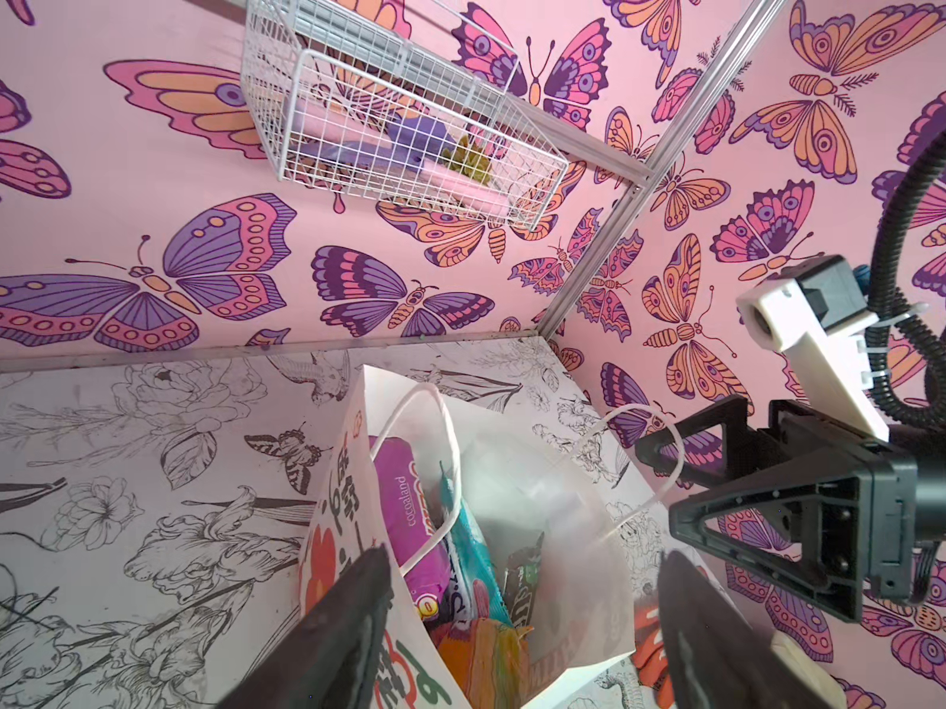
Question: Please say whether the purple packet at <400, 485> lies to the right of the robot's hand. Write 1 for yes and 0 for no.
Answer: 0

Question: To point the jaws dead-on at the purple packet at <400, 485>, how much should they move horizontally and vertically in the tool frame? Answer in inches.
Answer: left by 3.6, down by 5.1

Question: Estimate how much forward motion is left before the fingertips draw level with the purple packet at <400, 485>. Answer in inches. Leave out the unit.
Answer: 6.2

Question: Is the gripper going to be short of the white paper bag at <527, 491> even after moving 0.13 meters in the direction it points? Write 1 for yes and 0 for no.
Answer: 1

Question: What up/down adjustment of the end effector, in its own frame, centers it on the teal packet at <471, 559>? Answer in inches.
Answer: down by 7.3

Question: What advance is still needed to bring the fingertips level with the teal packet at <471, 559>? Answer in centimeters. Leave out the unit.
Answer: 14.1

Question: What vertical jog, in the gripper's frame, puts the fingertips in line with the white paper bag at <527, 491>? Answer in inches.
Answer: down by 6.9

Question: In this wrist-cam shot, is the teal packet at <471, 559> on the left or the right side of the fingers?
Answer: left

